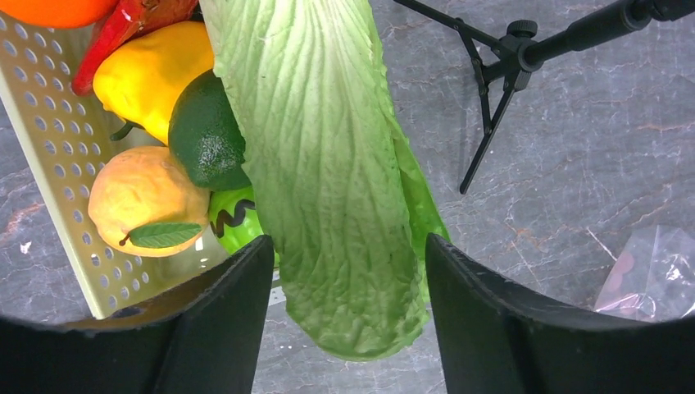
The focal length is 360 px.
closer to the fingers: the red fake food at pixel 138,16 or the cabbage at pixel 348,215
a) the cabbage
b) the red fake food
a
